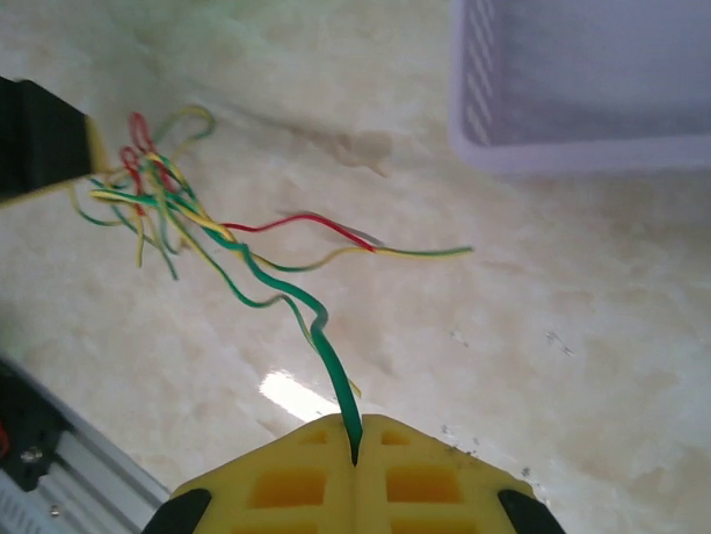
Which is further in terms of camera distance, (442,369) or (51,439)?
(51,439)

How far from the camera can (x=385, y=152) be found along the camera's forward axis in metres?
0.284

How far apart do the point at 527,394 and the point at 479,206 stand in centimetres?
10.6

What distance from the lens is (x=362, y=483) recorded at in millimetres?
65

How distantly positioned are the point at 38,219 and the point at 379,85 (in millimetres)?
332

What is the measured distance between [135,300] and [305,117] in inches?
7.64

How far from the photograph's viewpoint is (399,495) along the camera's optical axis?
0.072m

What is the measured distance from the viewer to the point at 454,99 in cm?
18.6

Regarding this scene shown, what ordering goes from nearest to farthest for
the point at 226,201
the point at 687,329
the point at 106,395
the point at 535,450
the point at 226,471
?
1. the point at 226,471
2. the point at 687,329
3. the point at 535,450
4. the point at 226,201
5. the point at 106,395

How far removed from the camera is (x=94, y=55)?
15.52 inches

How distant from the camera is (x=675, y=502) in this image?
0.216 meters

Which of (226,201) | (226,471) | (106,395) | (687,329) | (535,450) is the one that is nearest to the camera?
(226,471)

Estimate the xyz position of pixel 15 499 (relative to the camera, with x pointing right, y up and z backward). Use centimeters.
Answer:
(-29.7, -20.3, -39.4)

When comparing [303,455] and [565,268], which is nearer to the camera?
[303,455]

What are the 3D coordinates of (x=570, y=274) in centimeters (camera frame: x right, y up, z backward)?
(11.3, -0.4, -24.0)

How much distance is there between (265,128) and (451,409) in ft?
0.729

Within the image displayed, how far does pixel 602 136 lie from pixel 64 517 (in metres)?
0.477

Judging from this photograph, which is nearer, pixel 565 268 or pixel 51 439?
pixel 565 268

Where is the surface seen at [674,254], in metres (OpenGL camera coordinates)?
(0.157, 0.006, -0.223)

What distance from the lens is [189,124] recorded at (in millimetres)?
347

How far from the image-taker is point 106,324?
366 millimetres

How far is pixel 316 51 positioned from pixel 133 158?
0.173 metres

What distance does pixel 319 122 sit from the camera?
0.996ft
